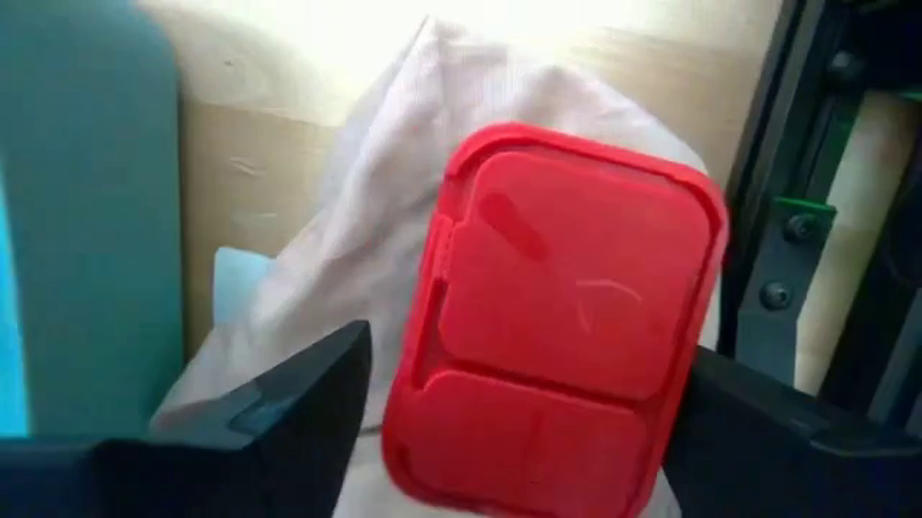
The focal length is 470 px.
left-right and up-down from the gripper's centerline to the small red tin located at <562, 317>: 0.6 cm to the right, 1.9 cm up
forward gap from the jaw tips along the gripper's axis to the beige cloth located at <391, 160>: 5.6 cm
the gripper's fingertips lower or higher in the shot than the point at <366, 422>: higher
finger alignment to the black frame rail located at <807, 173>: 9.3 cm to the right, 3.2 cm up
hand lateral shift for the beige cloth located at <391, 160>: 3.3 cm to the left
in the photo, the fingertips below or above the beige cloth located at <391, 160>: below
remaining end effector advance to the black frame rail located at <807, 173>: 4.4 cm
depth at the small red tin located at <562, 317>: 7.8 cm
